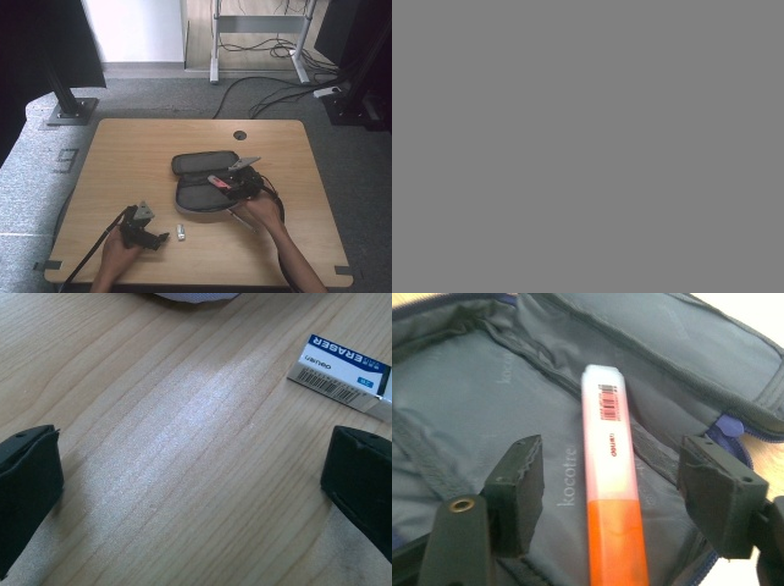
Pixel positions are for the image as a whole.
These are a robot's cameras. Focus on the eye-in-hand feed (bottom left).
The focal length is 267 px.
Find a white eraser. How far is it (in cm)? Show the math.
Position in the image: (352, 377)
Edges: (343, 403), (364, 356)
Size in the image = √((364 - 343)² + (403 - 356)²) = 51 px
Physical size ≈ 2.0 cm
Distance from the camera = focal length × physical size / size in the image = 267 × 2.0 / 51 = 10.5 cm
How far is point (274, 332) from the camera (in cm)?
12.4
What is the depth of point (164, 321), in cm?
12.6
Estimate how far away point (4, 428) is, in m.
0.103
